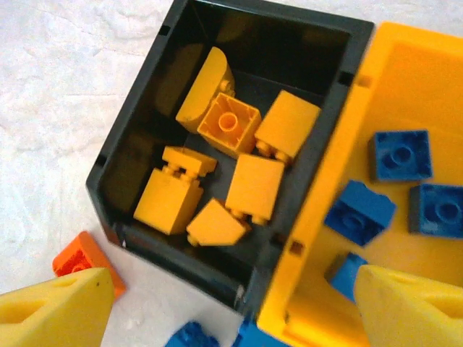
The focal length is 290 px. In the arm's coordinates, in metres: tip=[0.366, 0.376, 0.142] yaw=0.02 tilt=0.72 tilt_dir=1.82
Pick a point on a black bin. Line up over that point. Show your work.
Black bin: at (137, 137)
Spot straight below the gripper: (252, 268)
Error right in the picture ≈ -0.072 m
Error up in the picture ≈ 0.079 m
Picture right, in the arm's axes = (cos(yaw), sin(yaw)) = (cos(0.02), sin(0.02)) = (1.000, 0.020)
Picture up, in the arm's axes = (-sin(yaw), cos(yaw)) = (-0.020, 1.000)
Move = error right × picture right + error up × picture up = -0.072 × (1.000, 0.020) + 0.079 × (-0.020, 1.000) = (-0.074, 0.078) m
Goal = tip + move = (0.366, 0.376) + (-0.074, 0.078) = (0.292, 0.454) m
Length of the move = √((-0.074)² + 0.078²) = 0.108 m
Lined up already (within 0.02 m)? 0.108 ≥ 0.02, so no
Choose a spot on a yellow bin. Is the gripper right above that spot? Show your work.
Yellow bin: at (412, 79)
Spot straight below the gripper: (252, 268)
Error right in the picture ≈ 0.093 m
Error up in the picture ≈ 0.100 m
Picture right, in the arm's axes = (cos(yaw), sin(yaw)) = (cos(0.02), sin(0.02)) = (1.000, 0.020)
Picture up, in the arm's axes = (-sin(yaw), cos(yaw)) = (-0.020, 1.000)
Move = error right × picture right + error up × picture up = 0.093 × (1.000, 0.020) + 0.100 × (-0.020, 1.000) = (0.091, 0.102) m
Goal = tip + move = (0.366, 0.376) + (0.091, 0.102) = (0.457, 0.478) m
Length of the move = √(0.091² + 0.102²) = 0.137 m
Lined up (within 0.02 m)? 0.137 ≥ 0.02, so no
